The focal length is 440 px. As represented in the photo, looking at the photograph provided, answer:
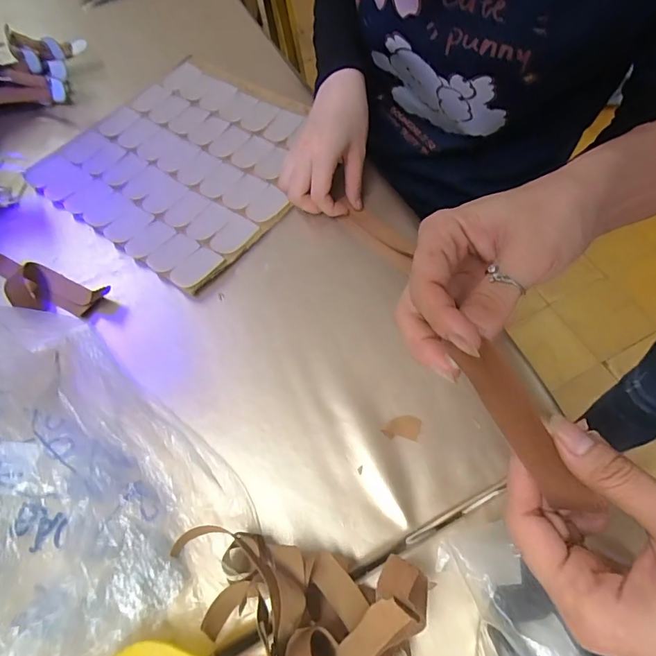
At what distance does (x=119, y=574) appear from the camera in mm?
287

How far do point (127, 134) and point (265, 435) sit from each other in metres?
0.40

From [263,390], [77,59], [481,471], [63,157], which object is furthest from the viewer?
[77,59]

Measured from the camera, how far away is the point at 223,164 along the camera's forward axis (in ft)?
1.64

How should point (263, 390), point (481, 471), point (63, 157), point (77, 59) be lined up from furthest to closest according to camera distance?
point (77, 59) > point (63, 157) > point (263, 390) > point (481, 471)

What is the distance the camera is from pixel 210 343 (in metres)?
0.41

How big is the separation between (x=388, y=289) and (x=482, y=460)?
0.17 m

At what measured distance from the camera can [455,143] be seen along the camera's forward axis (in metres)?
0.51

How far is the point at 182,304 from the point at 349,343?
165 millimetres

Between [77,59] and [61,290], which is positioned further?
[77,59]

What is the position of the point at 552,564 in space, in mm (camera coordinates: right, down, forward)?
(88, 93, 173)

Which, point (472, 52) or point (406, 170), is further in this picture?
point (406, 170)

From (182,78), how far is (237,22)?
0.21m

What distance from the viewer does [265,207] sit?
18.20 inches

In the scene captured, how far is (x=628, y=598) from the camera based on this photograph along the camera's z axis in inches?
6.20

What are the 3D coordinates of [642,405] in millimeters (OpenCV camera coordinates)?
(449, 110, 628)

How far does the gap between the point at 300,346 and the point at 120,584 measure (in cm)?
21.9

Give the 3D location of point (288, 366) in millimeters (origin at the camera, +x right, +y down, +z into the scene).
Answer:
(-36, 34, 393)

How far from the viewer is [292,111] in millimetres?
533

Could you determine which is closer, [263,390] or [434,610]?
[434,610]

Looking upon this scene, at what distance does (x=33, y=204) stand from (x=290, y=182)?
0.962 feet

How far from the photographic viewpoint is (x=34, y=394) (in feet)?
1.23

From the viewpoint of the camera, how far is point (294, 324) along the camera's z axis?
413 millimetres
